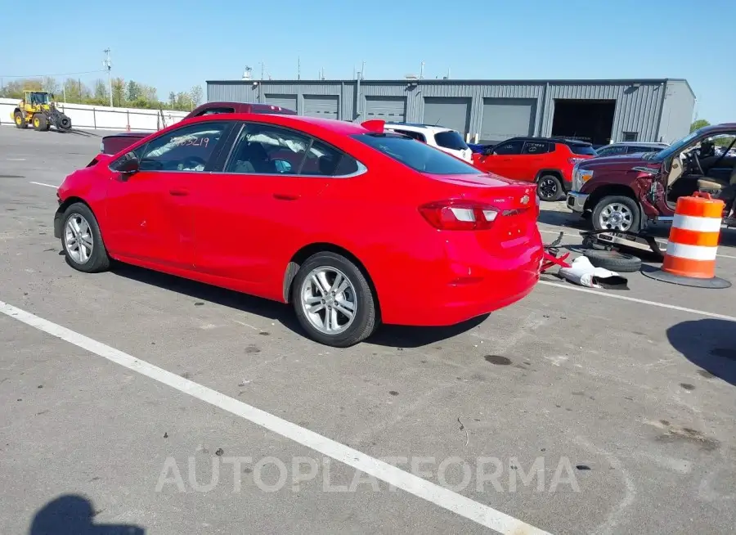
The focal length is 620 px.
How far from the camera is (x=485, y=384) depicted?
4.11 metres

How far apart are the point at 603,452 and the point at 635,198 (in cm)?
780

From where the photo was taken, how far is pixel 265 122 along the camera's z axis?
503cm

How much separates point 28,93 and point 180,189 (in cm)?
4298

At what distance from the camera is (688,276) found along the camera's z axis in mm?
7539

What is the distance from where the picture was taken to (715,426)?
12.1ft

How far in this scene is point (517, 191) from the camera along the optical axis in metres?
4.57

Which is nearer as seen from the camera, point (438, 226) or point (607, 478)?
point (607, 478)

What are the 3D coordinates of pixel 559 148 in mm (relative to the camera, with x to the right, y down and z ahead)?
(5067, -3144, 16453)

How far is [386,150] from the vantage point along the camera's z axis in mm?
4664

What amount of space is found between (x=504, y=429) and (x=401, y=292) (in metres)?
1.18

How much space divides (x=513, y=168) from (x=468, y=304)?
44.6ft

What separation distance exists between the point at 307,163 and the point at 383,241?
98cm

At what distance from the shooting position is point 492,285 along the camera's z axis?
433 centimetres

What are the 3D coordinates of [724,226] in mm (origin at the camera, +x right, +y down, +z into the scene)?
(7105, -824, 12422)

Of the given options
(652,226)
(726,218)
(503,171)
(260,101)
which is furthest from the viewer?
(260,101)

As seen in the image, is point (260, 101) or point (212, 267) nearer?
point (212, 267)

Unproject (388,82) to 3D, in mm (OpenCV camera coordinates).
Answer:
(1324, -11760, 39531)

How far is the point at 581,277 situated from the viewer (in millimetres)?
6922

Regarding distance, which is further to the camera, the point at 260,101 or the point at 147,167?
the point at 260,101

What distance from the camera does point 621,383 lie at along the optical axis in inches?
167

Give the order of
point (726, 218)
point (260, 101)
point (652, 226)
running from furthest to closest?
point (260, 101), point (652, 226), point (726, 218)

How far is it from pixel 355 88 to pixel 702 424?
127 feet
